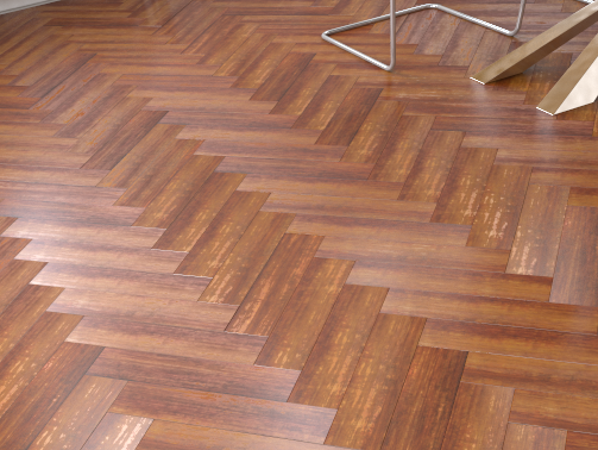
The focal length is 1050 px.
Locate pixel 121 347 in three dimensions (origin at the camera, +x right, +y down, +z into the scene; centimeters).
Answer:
(-50, 34, 291)

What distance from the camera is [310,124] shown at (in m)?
4.18

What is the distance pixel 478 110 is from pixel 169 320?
1.72m

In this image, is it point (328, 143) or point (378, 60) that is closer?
point (328, 143)

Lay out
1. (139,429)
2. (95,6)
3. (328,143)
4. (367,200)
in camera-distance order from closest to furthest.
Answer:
(139,429) → (367,200) → (328,143) → (95,6)

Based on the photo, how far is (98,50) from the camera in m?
5.22

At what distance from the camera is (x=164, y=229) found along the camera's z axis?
3.51 metres

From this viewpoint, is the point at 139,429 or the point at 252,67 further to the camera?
the point at 252,67

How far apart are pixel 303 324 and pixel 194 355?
32 centimetres

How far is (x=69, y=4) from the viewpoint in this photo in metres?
6.00

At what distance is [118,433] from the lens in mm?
2576

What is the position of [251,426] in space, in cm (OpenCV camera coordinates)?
(-12, 49, 257)

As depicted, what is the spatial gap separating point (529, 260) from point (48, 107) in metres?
2.37

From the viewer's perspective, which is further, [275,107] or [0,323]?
[275,107]

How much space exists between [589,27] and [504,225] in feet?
6.11

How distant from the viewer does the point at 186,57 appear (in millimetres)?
5008

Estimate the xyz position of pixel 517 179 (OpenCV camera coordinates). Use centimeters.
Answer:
(73, -15, 362)

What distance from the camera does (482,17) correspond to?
5126 mm

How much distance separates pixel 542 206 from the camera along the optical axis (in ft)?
11.3

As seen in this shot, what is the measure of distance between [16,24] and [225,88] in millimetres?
1762

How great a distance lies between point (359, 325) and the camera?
2.92 meters

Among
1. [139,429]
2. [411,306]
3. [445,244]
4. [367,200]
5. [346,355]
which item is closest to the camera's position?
[139,429]

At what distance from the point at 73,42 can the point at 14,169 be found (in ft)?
4.98
